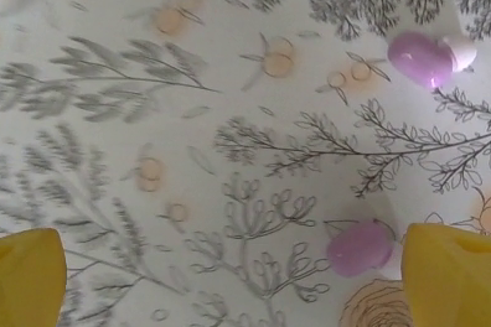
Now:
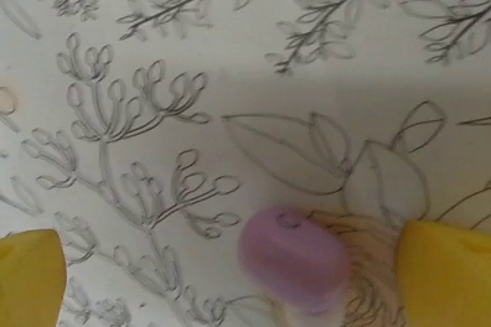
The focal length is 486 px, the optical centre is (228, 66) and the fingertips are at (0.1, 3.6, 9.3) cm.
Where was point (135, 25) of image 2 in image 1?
[276, 169]
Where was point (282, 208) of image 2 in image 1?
[355, 279]
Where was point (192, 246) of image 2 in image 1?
[297, 309]
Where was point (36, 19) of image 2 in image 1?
[213, 163]
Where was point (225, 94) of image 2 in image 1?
[325, 208]
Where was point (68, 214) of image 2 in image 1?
[209, 292]
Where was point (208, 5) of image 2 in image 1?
[320, 160]
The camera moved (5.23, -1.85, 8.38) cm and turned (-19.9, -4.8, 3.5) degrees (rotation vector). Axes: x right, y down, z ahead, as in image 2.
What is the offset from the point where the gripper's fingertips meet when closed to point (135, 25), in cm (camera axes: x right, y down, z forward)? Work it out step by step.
In image 1: (276, 169)
Lens distortion: small
Without the rotation = (276, 169) rotated by (19.9, 4.8, -3.5) degrees = (318, -6)
Parallax in x = 318 − 135 = 183 px
Pixels from centre = 318 − 228 = 90 px
Depth = (focal length × move right − pixels from centre × move ahead) ÷ parallax = (486 × 5.23 − 90 × 8.38) ÷ 183 = (2541.78 − 754.2) ÷ 183 = 1787.58 ÷ 183 = 9.8 cm
Right of the camera = (x − centre x) × depth ÷ focal length = (135 − 228) × 9.8 ÷ 486 = -1.9 cm
Down from the camera = (y − centre y) × depth ÷ focal length = (25 − 66) × 9.8 ÷ 486 = -0.8 cm
Offset = (right, down, depth) − fingertips = (-1.9, -0.8, 9.8) − (0.1, 3.6, 9.3) = (-2.0, -4.4, 0.5) cm
Is that point where the fingertips would close? no
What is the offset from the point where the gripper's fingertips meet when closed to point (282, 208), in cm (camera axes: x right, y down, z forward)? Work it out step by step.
In image 1: (355, 279)
Lens distortion: small
Without the rotation = (355, 279) rotated by (19.9, 4.8, -3.5) degrees = (395, 92)
Parallax in y = 92 − 208 = -116 px
Pixels from centre = 92 − 66 = 26 px
Depth = (focal length × move down − pixels from centre × move ahead) ÷ parallax = (486 × (-1.85) − 26 × 8.38) ÷ (-116) = (-899.1 − 217.88) ÷ (-116) = -1116.98 ÷ (-116) = 9.6 cm
Right of the camera = (x − centre x) × depth ÷ focal length = (282 − 228) × 9.6 ÷ 486 = 1.1 cm
Down from the camera = (y − centre y) × depth ÷ focal length = (208 − 66) × 9.6 ÷ 486 = 2.8 cm
Offset = (right, down, depth) − fingertips = (1.1, 2.8, 9.6) − (0.1, 3.6, 9.3) = (1.0, -0.8, 0.3) cm
Is that point where the fingertips would close? maybe
